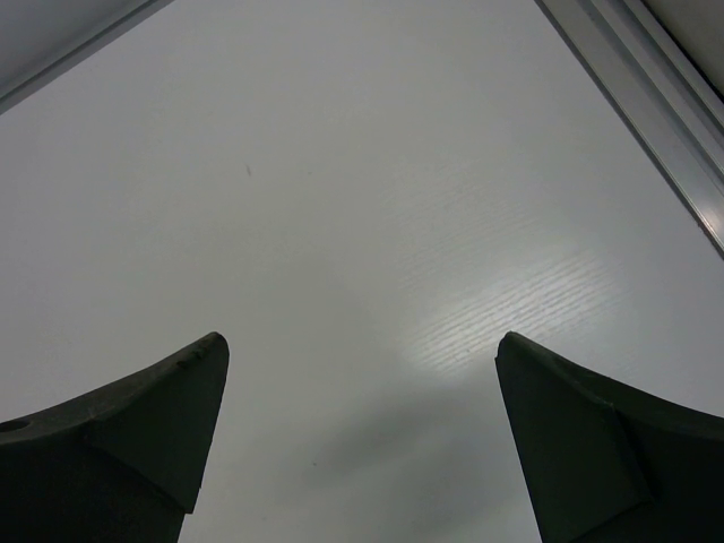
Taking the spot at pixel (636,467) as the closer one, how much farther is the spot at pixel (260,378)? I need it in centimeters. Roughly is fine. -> 28 cm
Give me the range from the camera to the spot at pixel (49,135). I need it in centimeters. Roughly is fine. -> 45 cm
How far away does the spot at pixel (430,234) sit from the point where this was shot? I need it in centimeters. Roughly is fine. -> 34 cm
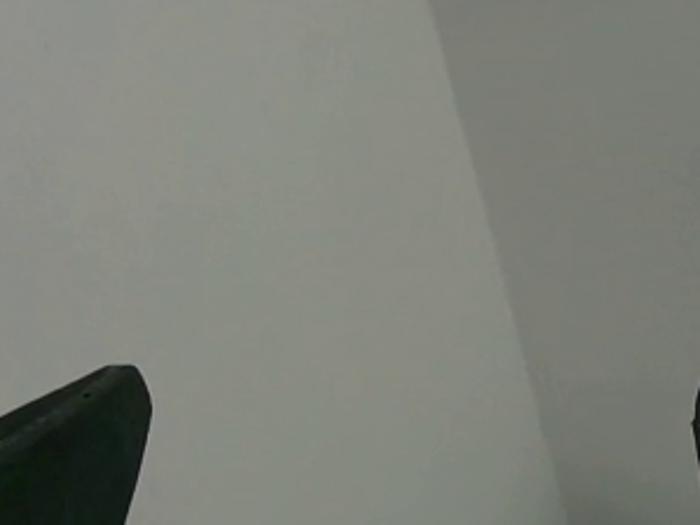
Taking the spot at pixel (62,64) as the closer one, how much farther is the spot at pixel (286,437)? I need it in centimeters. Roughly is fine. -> 14 cm
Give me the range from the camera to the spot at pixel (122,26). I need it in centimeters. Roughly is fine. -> 51 cm
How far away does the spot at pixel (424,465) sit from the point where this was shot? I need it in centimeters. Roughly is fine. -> 75 cm
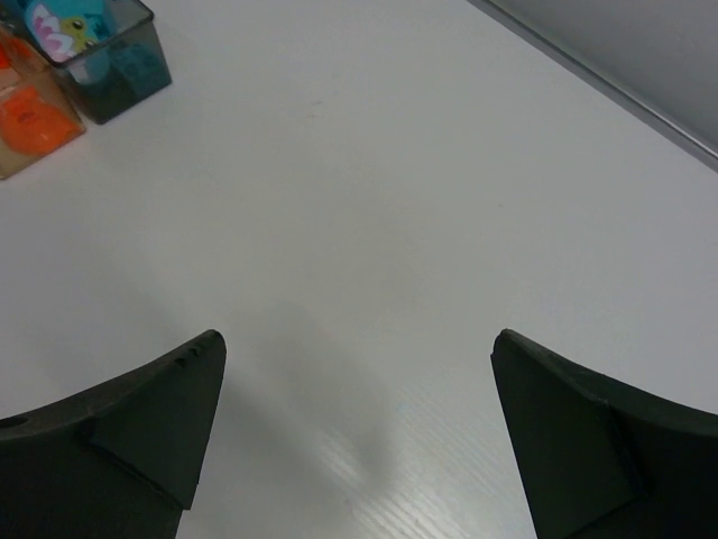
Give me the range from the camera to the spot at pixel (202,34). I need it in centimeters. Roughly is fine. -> 40 cm
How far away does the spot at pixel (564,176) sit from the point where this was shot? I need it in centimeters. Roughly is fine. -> 39 cm
